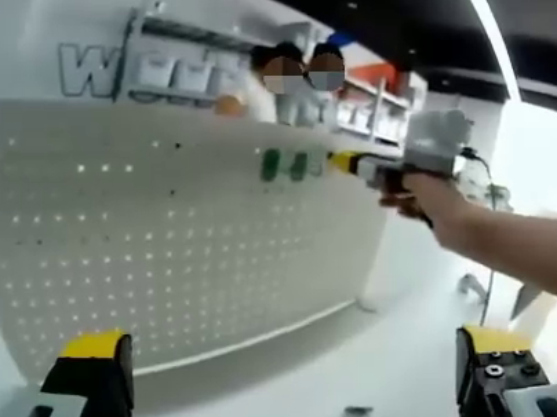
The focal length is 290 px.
depth to the white table at pixel (259,412): 34.2 cm
the spot at (195,92) compared to the white pegboard mounting plate at pixel (163,233), nearer: the white pegboard mounting plate at pixel (163,233)
estimated depth of the spot at (171,285): 34.9 cm
range the white pegboard mounting plate at pixel (163,233) to the white table at pixel (259,412): 28.1 cm
camera distance difference the spot at (252,33) vs the spot at (315,169): 232.7 cm
